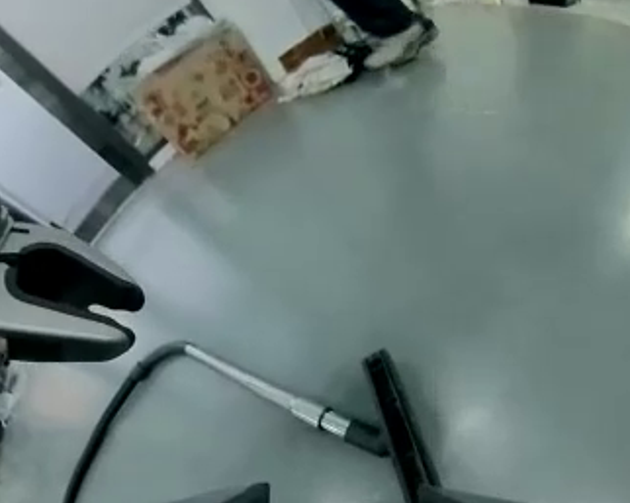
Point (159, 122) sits 56.1 in from the camera.
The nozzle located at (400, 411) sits 13.1 in from the camera.
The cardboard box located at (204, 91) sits 57.9 in from the camera.
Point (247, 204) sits 38.3 in from the camera.
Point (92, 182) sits 67.6 in from the camera.
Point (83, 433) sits 28.2 in from the camera.
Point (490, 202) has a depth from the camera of 21.4 in.
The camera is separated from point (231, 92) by 61.0 in.
